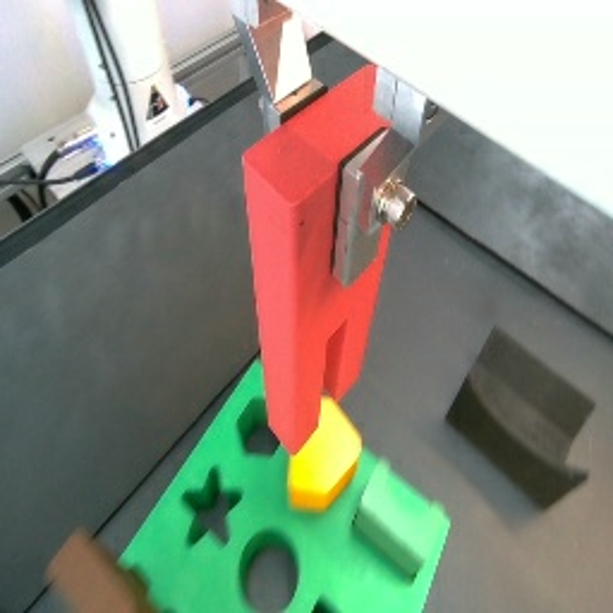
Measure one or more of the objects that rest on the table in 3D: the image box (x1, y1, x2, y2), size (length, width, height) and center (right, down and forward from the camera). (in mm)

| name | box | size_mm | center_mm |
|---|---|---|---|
| black curved block | [448, 328, 594, 508] | [119, 110, 67] | [241, 84, 417] |

